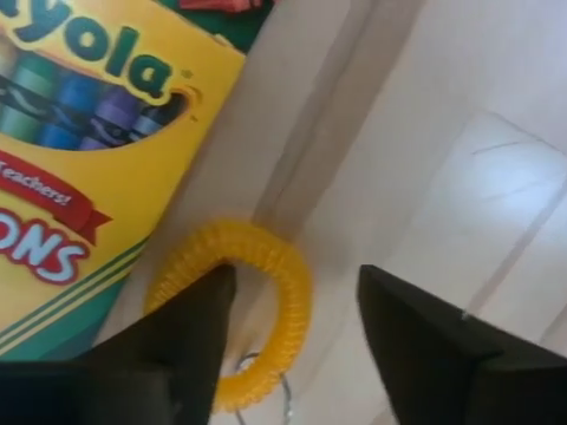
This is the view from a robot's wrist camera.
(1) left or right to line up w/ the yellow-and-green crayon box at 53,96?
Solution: left
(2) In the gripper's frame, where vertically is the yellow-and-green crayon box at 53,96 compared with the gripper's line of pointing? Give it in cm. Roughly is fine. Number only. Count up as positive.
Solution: 5
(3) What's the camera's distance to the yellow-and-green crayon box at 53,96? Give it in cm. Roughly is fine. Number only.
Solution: 6
